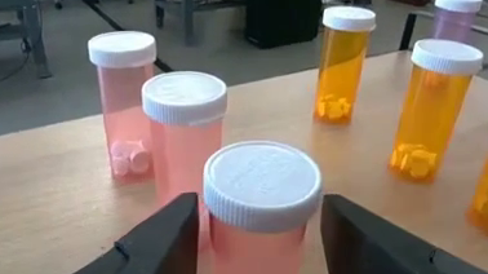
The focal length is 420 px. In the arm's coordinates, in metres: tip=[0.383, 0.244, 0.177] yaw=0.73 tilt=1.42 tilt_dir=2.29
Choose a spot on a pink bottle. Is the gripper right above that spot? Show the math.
Pink bottle: pixel (258, 248)
Spot straight below the gripper: (268, 214)
Error right in the image ≈ -0.004 m
Error up in the image ≈ -0.018 m
Image right, in the arm's axes = (cos(yaw), sin(yaw)) = (cos(0.73), sin(0.73)) = (0.745, 0.667)
Image up, in the arm's axes = (-sin(yaw), cos(yaw)) = (-0.667, 0.745)
Move = error right × image right + error up × image up = -0.004 × (0.745, 0.667) + (-0.018) × (-0.667, 0.745) = (0.009, -0.016) m
New position = tip + move = (0.383, 0.244) + (0.009, -0.016) = (0.392, 0.228) m
Length of the move = √(0.009² + (-0.016)²) = 0.018 m
Lined up (within 0.02 m)? 0.018 < 0.02, so yes
